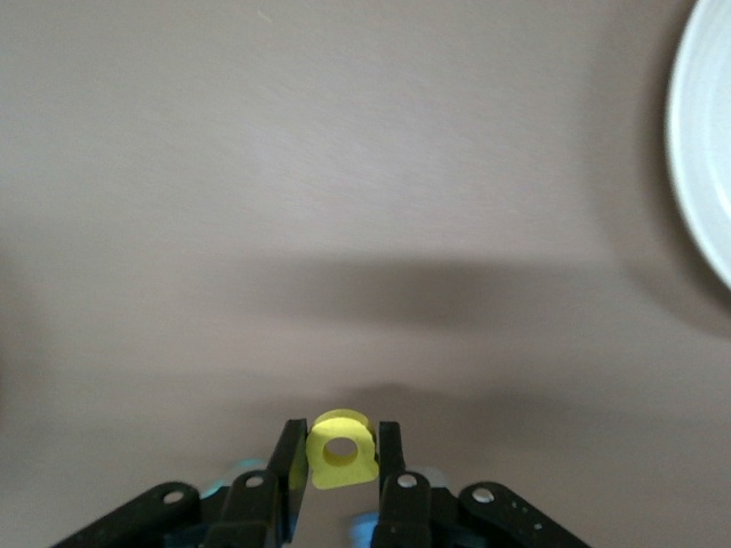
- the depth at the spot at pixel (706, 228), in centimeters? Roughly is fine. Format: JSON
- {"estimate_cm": 18}
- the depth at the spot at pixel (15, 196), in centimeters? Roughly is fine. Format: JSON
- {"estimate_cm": 22}
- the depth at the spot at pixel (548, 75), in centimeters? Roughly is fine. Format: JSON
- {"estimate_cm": 19}
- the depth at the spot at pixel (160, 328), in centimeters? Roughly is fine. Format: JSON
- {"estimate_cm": 22}
